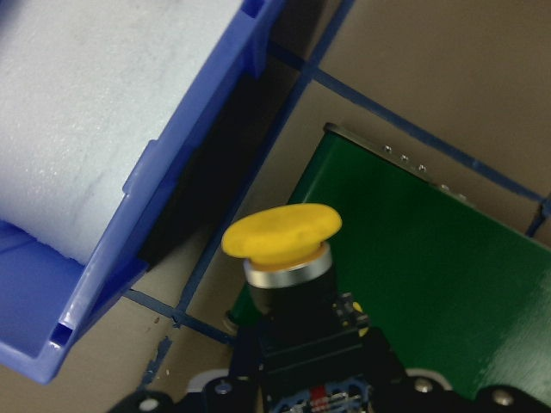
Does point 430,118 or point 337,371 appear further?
point 430,118

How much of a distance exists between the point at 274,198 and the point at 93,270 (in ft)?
0.501

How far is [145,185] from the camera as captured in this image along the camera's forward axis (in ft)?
0.656

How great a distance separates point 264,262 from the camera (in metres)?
0.136

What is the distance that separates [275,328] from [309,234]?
3.3 cm

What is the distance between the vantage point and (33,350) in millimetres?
207

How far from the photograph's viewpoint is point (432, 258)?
9.98 inches

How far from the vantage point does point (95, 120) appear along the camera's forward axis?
28.9cm

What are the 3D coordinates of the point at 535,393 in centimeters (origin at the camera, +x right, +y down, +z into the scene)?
(17.8, 12.8, 27.4)

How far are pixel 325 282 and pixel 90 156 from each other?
8.88 inches

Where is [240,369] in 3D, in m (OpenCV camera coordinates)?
(-0.012, 0.050, 0.124)

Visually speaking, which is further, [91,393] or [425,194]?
[91,393]

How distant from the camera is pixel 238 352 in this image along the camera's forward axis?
0.136 metres

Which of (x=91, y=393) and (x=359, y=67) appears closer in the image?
(x=359, y=67)

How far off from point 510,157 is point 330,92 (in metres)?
0.159

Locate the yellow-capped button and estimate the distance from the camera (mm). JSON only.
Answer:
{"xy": [281, 235], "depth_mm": 134}

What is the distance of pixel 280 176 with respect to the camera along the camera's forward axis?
31.6cm

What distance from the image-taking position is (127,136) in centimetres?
29.4
